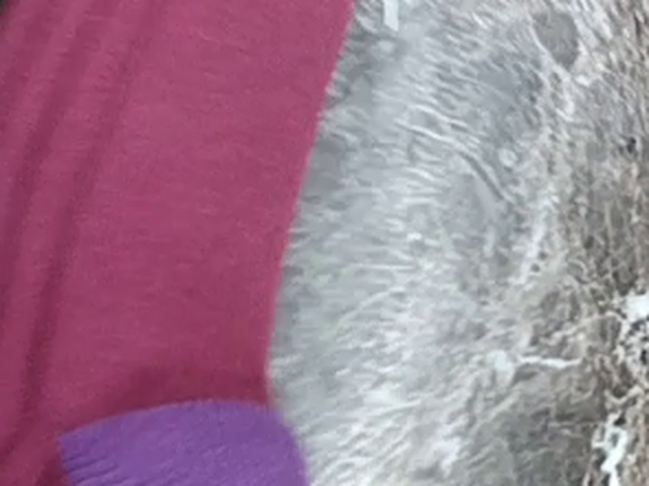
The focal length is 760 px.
Depth of the spot at pixel x=434, y=311 from the viewer? I need it in cm. -> 17.5 centimeters
Tell me: the spot at pixel x=174, y=256 or the spot at pixel x=460, y=295, which is nearer the camera? -> the spot at pixel x=174, y=256
What is the true 3D distance from the spot at pixel x=460, y=295 to the spot at pixel x=174, y=256? I need it in cm. -> 6.9 centimeters
If I'm looking through this camera, how far away is the spot at pixel x=619, y=240? I need it in cm. -> 19.8 centimeters
What is the direct line distance between the spot at pixel x=619, y=240 and the spot at pixel x=469, y=361? I need it in cm. -> 5.8 centimeters
What is the distance between the camera and the spot at pixel x=469, y=361? I need it in cm. -> 17.7 centimeters
How far from the camera would you say the spot at pixel x=139, y=381 is? I need it in cm. -> 14.6 centimeters
